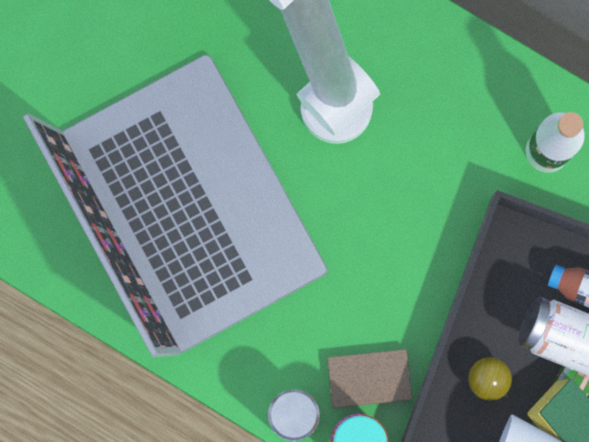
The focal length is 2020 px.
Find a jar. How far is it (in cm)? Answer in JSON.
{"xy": [556, 334], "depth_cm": 260.8}
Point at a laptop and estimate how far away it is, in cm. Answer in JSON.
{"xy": [182, 208], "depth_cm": 274.0}
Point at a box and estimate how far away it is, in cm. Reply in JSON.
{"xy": [369, 379], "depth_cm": 270.2}
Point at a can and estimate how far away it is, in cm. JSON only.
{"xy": [294, 415], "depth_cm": 260.0}
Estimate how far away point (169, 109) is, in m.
2.755
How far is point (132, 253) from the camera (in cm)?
273.3
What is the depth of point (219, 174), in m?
2.745
